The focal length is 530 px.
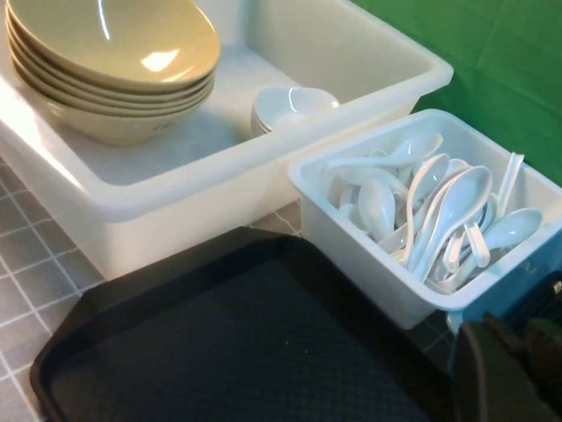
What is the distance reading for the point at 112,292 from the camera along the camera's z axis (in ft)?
1.54

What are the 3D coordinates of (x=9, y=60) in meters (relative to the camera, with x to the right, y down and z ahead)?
(-0.330, -0.184, 0.676)

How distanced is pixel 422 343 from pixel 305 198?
194 millimetres

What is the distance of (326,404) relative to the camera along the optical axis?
46.5 centimetres

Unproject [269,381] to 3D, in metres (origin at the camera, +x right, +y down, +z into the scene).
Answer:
(-0.010, 0.151, 0.470)

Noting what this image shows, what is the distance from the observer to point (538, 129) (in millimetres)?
626

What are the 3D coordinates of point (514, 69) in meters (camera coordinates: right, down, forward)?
(0.278, -0.169, 0.624)

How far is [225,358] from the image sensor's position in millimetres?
477

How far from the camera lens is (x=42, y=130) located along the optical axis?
0.44 meters

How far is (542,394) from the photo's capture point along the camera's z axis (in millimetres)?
96

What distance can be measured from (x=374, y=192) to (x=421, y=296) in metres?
0.14

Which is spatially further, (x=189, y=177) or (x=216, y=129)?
(x=216, y=129)

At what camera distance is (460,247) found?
0.51 meters

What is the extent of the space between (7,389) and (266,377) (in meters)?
0.20

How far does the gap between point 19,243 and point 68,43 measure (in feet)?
0.82

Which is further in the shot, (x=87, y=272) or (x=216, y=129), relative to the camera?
(x=216, y=129)

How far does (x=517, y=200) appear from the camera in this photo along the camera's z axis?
2.106 feet

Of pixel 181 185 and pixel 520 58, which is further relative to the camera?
pixel 520 58

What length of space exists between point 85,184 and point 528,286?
1.630 ft

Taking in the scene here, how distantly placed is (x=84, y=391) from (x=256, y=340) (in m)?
0.15

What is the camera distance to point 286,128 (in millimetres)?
509
